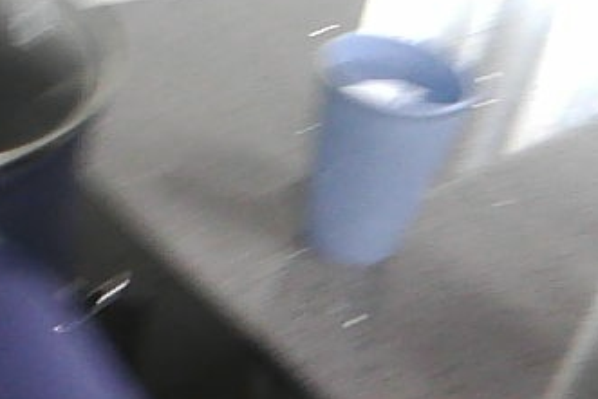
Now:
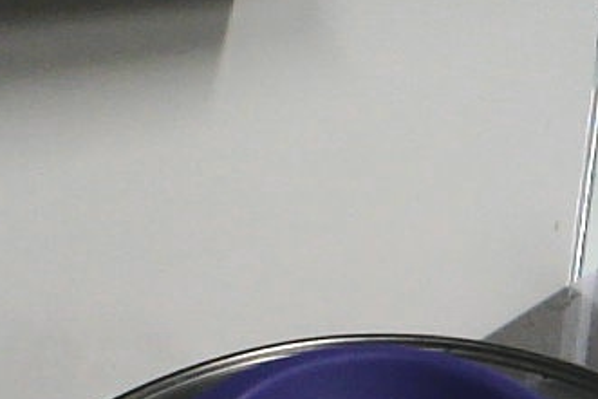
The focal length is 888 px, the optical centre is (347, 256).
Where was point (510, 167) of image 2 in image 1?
out of view
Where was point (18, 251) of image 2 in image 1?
out of view
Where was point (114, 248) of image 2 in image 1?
out of view
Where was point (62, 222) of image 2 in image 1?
out of view
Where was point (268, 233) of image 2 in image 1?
out of view
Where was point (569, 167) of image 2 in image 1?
out of view
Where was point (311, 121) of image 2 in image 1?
out of view
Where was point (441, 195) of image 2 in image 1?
out of view
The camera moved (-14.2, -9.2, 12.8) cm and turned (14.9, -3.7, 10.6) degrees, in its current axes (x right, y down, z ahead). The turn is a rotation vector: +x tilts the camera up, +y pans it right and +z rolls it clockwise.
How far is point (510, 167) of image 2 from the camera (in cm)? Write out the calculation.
Match in image 1: out of view, so can't triangulate
Depth ≈ 65.9 cm
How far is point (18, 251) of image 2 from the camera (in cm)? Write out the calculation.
Match in image 1: out of view, so can't triangulate
Depth ≈ 37.7 cm
